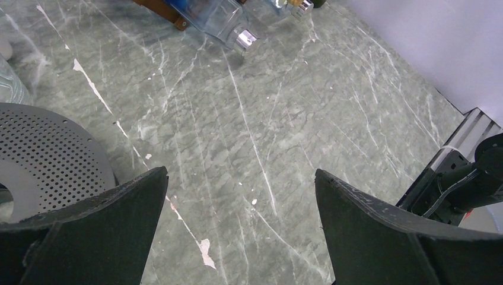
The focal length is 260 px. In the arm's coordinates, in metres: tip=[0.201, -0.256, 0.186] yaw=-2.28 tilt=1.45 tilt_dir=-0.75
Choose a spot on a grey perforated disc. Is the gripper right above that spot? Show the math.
Grey perforated disc: at (47, 148)
Spot straight below the gripper: (199, 235)
Offset right in the picture: about -0.149 m
Offset up in the picture: about 0.048 m
Picture right, in the arm's axes = (cos(yaw), sin(yaw)) = (cos(-2.28), sin(-2.28)) = (-0.651, -0.759)
Picture up, in the arm's axes = (-sin(yaw), cos(yaw)) = (0.759, -0.651)
Move = offset right * picture right + offset up * picture up = -0.149 * (-0.651, -0.759) + 0.048 * (0.759, -0.651) = (0.133, 0.082) m
Goal = tip + move = (0.201, -0.256) + (0.133, 0.082) = (0.334, -0.174) m
Distance to move = sqrt(0.133^2 + 0.082^2) = 0.156 m
Lined up (within 0.02 m)? 0.156 >= 0.02, so no
